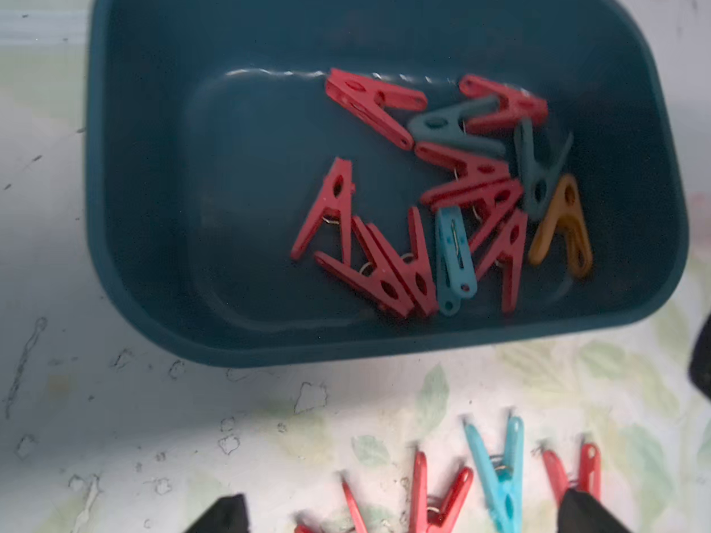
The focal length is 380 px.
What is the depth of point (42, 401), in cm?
16.7
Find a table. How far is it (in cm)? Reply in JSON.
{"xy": [45, 390], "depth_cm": 16.7}
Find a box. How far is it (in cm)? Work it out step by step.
Position in the image: (146, 166)
Edge pixels: (85, 142), (673, 142)
Apparent size = 673 - 85 = 588 px
Real size: about 24.1 cm
Distance = focal length * real size / apparent size = 380 * 24.1 / 588 = 15.6 cm
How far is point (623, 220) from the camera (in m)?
0.205
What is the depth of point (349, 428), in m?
0.193
